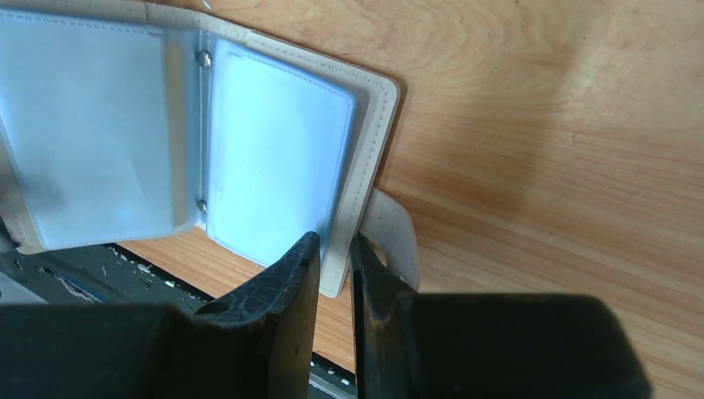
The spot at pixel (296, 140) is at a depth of 13.3 cm.
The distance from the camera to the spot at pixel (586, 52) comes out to 9.2 cm.
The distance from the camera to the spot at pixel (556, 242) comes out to 11.6 cm.
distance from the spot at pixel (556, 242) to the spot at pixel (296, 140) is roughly 9.6 cm
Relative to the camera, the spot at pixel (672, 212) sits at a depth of 9.9 cm.
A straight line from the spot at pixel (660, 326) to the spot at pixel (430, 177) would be 8.8 cm long.
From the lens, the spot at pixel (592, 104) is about 9.6 cm away.
